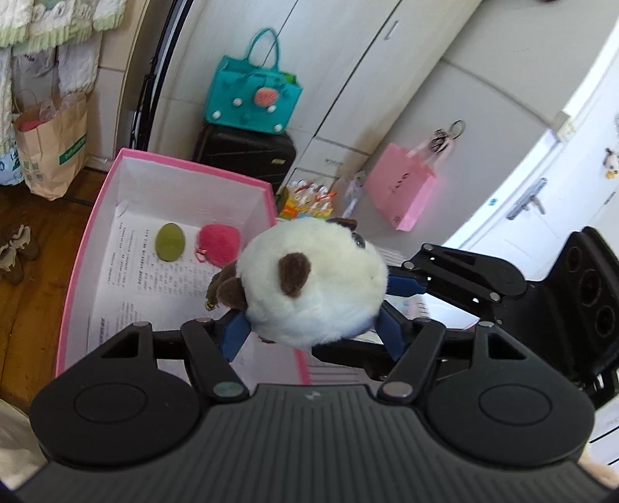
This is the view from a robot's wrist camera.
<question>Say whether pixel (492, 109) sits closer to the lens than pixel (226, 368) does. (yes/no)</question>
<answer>No.</answer>
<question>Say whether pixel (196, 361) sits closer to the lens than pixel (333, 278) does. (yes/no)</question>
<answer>Yes.</answer>
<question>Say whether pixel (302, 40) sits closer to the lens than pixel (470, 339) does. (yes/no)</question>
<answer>No.</answer>
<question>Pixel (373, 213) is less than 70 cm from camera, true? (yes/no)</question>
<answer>No.</answer>
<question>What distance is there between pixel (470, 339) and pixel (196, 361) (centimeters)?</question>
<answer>About 8.8 cm.</answer>
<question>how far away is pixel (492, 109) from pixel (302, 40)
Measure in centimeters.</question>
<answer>About 74.2 cm.</answer>
